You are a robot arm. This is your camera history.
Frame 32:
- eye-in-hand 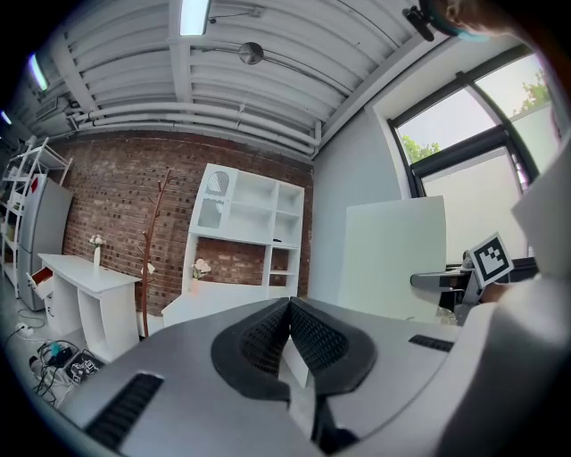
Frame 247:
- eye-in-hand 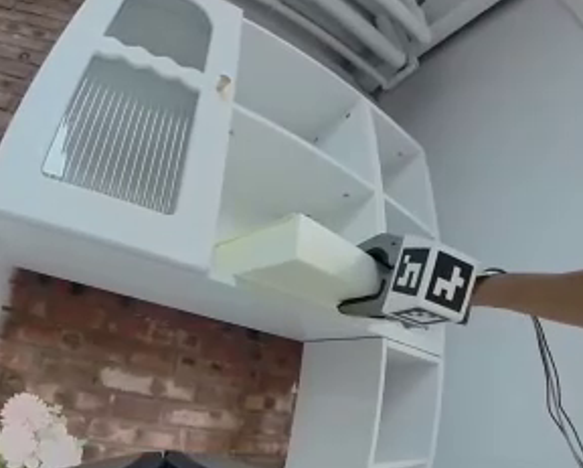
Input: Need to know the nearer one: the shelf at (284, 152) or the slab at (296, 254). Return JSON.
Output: {"value": "slab"}
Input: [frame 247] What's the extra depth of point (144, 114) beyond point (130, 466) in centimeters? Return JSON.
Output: {"value_cm": 34}
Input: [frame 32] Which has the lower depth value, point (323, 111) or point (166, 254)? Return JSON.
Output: {"value": "point (166, 254)"}
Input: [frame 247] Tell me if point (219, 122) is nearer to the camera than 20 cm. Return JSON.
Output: {"value": false}
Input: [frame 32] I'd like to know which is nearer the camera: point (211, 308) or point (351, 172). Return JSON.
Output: {"value": "point (211, 308)"}
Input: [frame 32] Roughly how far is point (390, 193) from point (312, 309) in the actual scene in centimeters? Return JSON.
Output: {"value_cm": 106}
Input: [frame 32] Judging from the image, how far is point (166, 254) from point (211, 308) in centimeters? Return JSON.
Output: {"value_cm": 80}
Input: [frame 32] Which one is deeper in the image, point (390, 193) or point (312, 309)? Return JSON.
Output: {"value": "point (390, 193)"}
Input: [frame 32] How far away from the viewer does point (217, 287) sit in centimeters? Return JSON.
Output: {"value_cm": 112}
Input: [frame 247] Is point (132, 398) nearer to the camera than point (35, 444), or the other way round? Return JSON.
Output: {"value": "point (35, 444)"}
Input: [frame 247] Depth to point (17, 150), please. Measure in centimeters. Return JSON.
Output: {"value_cm": 26}
